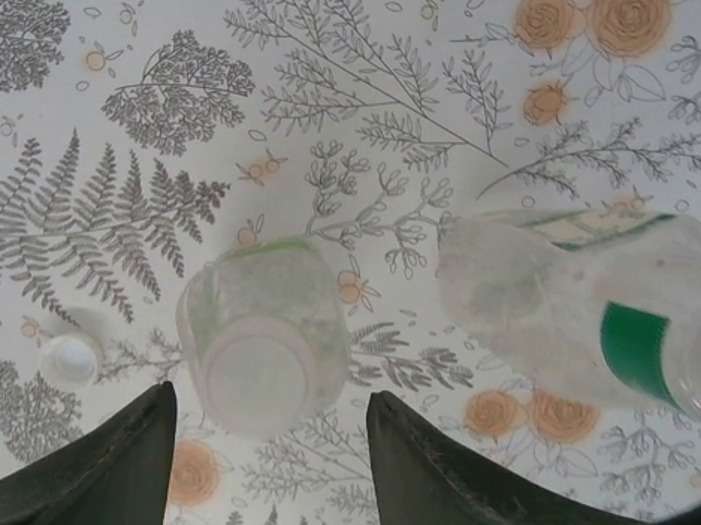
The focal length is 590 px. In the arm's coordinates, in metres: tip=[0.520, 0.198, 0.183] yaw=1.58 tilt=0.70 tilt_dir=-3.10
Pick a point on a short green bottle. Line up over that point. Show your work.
Short green bottle: at (257, 326)
Going straight down, the gripper lands at: (272, 390)
Offset right in the picture ≈ -0.004 m
Offset up in the picture ≈ 0.017 m
Picture right, in the arm's axes = (cos(yaw), sin(yaw)) = (cos(1.58), sin(1.58)) = (-0.009, 1.000)
Picture up, in the arm's axes = (-sin(yaw), cos(yaw)) = (-1.000, -0.009)
Move = offset right × picture right + offset up × picture up = -0.004 × (-0.009, 1.000) + 0.017 × (-1.000, -0.009) = (-0.017, -0.004) m
Goal = tip + move = (0.520, 0.198) + (-0.017, -0.004) = (0.503, 0.194) m
Length of the move = √((-0.017)² + (-0.004)²) = 0.017 m
Already lined up (within 0.02 m)? 0.017 < 0.02, so yes
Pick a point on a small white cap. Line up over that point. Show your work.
Small white cap: at (69, 359)
Going straight down, the gripper lands at: (272, 390)
Offset right in the picture ≈ -0.116 m
Offset up in the picture ≈ -0.029 m (measured in the arm's xy plane; from this camera angle, the point appears above the landing spot)
Picture right, in the arm's axes = (cos(yaw), sin(yaw)) = (cos(1.58), sin(1.58)) = (-0.009, 1.000)
Picture up, in the arm's axes = (-sin(yaw), cos(yaw)) = (-1.000, -0.009)
Move = offset right × picture right + offset up × picture up = -0.116 × (-0.009, 1.000) + (-0.029) × (-1.000, -0.009) = (0.030, -0.116) m
Goal = tip + move = (0.520, 0.198) + (0.030, -0.116) = (0.550, 0.082) m
Length of the move = √(0.030² + (-0.116)²) = 0.120 m
Already lined up (within 0.02 m)? 0.120 ≥ 0.02, so no
